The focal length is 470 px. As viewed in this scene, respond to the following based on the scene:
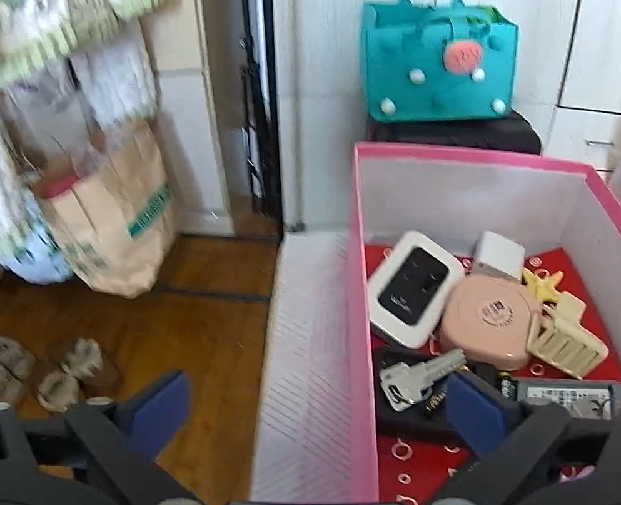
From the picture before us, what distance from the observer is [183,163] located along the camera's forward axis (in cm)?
125.5

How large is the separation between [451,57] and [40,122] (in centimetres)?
109.7

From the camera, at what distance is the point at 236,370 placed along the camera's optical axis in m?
1.063

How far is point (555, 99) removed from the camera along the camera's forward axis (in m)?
1.010

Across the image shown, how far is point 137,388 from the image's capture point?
1027 mm

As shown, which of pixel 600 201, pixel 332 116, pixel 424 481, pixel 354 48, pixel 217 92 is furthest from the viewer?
pixel 217 92

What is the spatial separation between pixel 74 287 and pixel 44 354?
248 millimetres

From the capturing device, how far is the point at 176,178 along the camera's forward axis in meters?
1.287

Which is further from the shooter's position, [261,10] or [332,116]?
[332,116]

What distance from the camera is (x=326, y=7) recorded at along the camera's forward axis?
2.880ft

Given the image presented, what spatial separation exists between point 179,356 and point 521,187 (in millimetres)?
939

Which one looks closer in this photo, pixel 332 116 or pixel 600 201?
pixel 600 201

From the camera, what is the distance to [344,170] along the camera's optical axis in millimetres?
1157

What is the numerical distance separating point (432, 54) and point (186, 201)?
836 mm

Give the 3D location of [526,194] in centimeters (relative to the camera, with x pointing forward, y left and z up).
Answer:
(35.8, -17.9, 4.9)

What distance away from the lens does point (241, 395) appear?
1.016 m

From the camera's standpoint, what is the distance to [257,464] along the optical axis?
264mm

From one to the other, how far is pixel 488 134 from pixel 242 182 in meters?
0.760

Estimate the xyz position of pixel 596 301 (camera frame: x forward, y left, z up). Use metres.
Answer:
(0.323, -0.229, -0.037)

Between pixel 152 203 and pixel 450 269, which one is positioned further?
pixel 152 203

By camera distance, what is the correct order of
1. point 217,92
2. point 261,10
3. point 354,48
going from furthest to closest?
point 217,92 → point 354,48 → point 261,10

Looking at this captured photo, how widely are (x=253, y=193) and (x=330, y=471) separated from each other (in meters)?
1.191

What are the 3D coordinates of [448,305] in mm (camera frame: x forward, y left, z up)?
(326, -100, -37)
